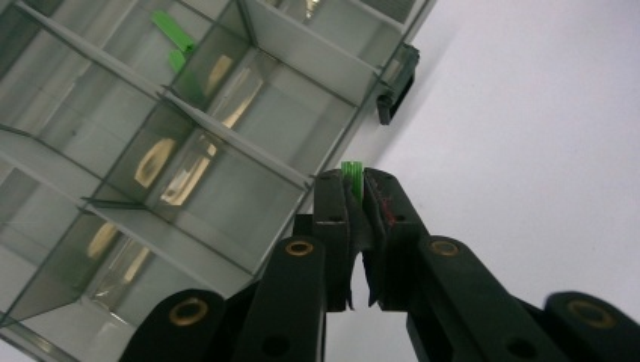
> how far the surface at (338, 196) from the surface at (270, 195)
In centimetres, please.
8
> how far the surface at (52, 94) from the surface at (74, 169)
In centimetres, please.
4
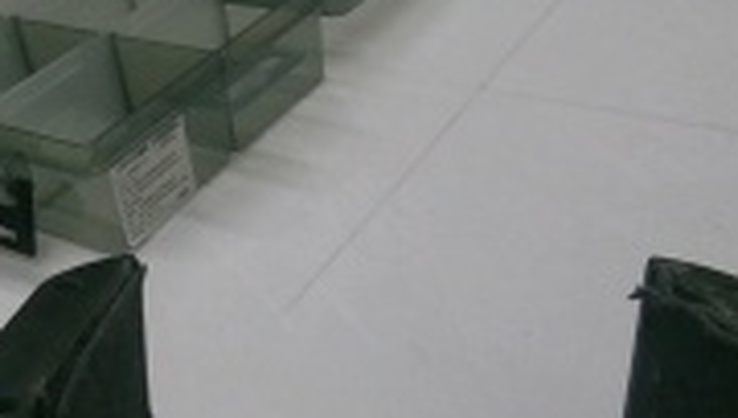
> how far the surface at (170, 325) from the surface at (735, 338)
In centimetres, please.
18
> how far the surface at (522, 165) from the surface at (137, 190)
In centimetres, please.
12
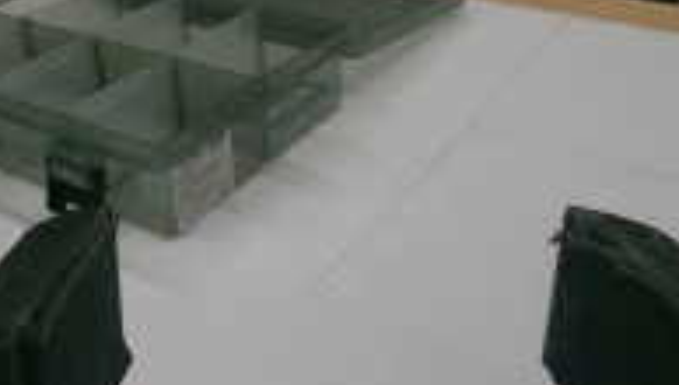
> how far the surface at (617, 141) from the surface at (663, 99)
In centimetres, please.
5
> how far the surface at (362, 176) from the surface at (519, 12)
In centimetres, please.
21
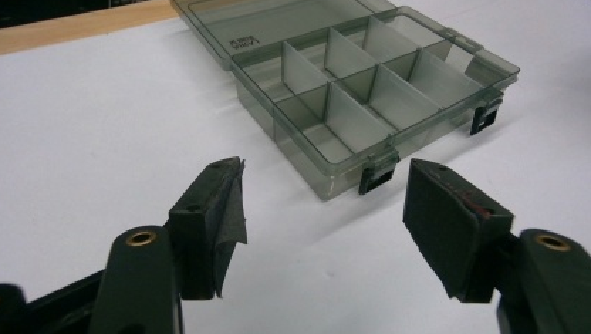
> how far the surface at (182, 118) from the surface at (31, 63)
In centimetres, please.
17
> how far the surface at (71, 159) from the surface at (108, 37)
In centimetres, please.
17
